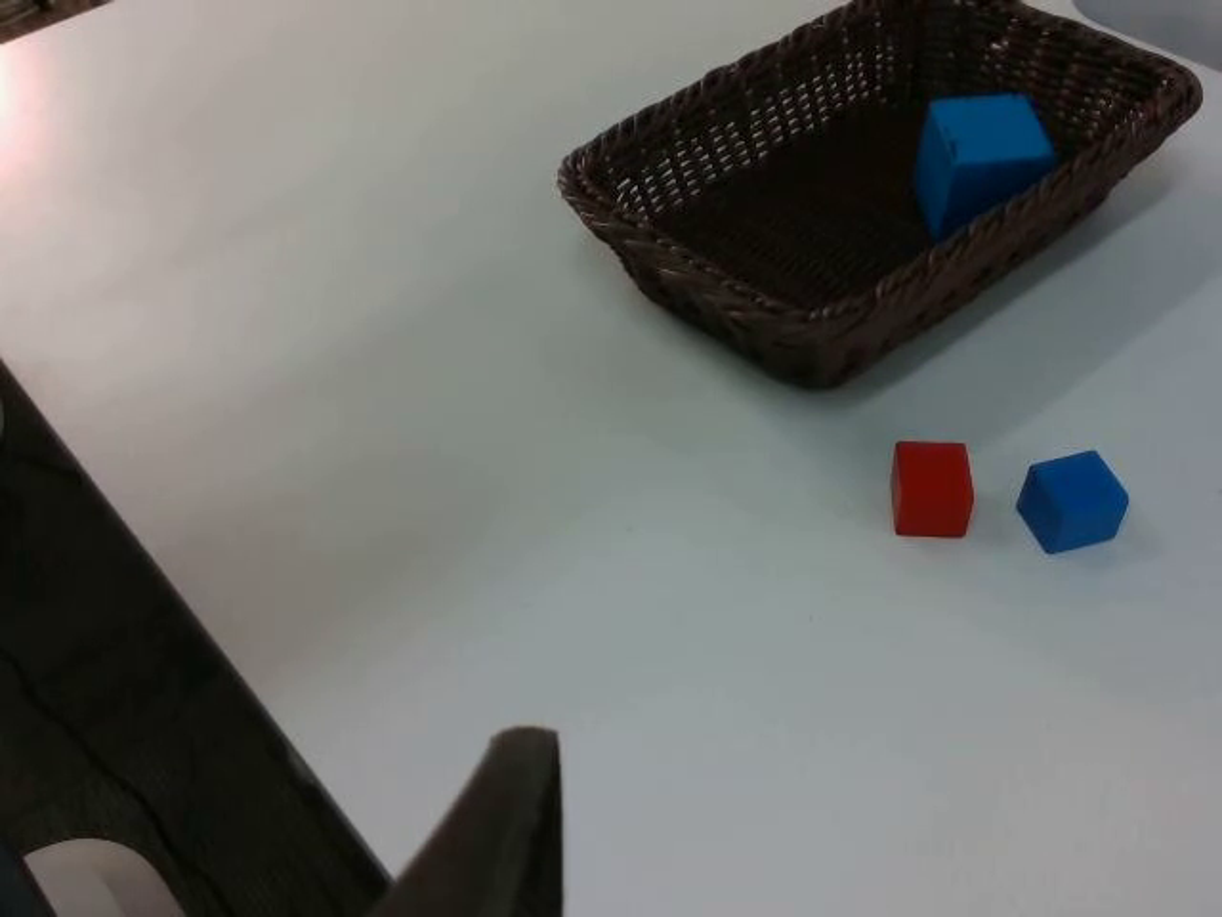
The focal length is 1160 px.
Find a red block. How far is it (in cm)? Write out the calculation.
Location: (932, 490)
Endpoints: (933, 442), (933, 537)
Span in pixels = 537 − 442 = 95 px
Physical span ≈ 4.0 cm
Distance from the camera = focal length × physical span ÷ span in pixels = 1160 × 4.0 ÷ 95 = 48.8 cm
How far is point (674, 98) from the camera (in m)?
0.607
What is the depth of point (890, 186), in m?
0.639
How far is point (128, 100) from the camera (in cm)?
76.4
